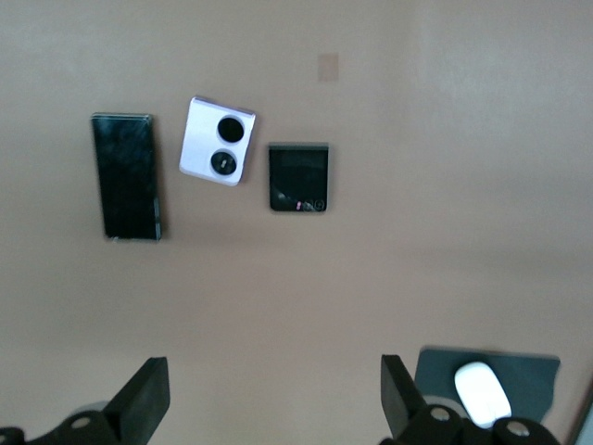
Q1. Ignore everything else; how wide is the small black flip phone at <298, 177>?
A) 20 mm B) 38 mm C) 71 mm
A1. C)

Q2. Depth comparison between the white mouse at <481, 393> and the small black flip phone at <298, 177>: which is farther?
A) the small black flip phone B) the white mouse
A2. B)

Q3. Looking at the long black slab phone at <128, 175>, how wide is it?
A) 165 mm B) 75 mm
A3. B)

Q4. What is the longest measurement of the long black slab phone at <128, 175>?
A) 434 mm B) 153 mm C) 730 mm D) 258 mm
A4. B)

